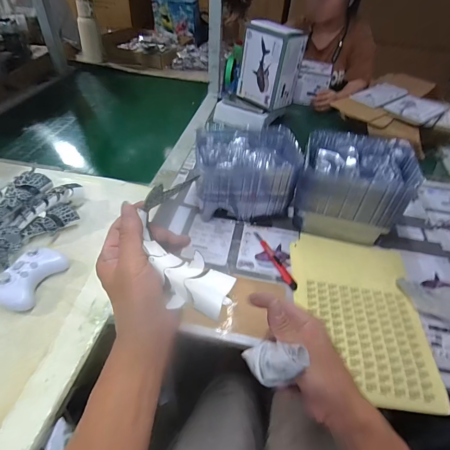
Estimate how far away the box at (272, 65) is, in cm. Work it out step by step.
Endpoints: (279, 23), (259, 106)
True size ≈ 25.7 cm
Size in the image = √((279 − 259)² + (106 − 23)²) = 85 px
Focal length ≈ 300 px
Depth = focal length × true size / size in the image = 300 × 25.7 / 85 = 90.7 cm
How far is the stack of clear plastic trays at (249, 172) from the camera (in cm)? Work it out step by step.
Endpoints: (195, 164), (302, 164)
True size ≈ 23.8 cm
Size in the image = 302 − 195 = 107 px
Depth = focal length × true size / size in the image = 300 × 23.8 / 107 = 66.7 cm
